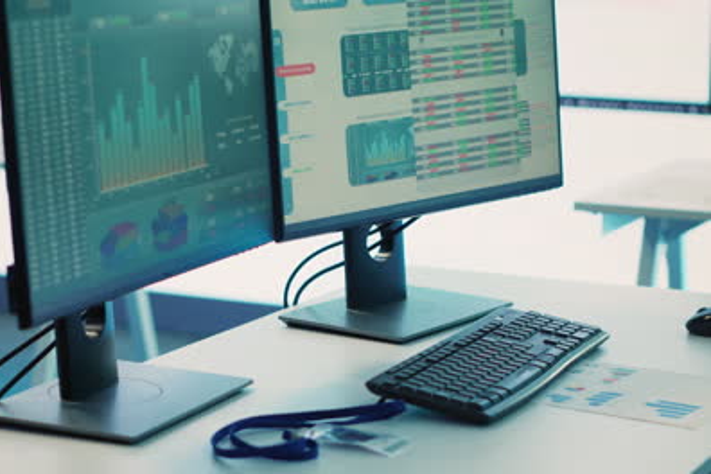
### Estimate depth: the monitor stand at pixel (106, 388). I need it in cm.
189.9 cm

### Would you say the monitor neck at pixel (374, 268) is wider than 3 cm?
Yep

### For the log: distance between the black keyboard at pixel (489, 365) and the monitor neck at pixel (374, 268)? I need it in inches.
11.1 in

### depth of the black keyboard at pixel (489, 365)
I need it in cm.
194.5 cm

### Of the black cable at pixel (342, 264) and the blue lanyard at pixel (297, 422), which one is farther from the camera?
The black cable

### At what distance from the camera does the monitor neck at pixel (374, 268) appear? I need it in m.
2.193 m

